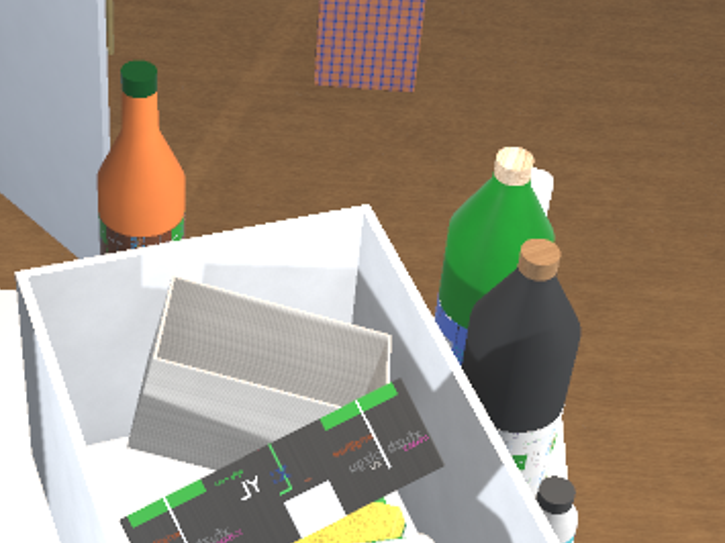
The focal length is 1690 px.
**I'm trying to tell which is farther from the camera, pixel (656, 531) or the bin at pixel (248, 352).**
From the camera's viewpoint, the farther of pixel (656, 531) and the bin at pixel (248, 352) is pixel (656, 531).

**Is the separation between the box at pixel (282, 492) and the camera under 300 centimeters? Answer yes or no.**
yes

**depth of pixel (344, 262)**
In this image, the depth of pixel (344, 262) is roughly 145 centimeters.

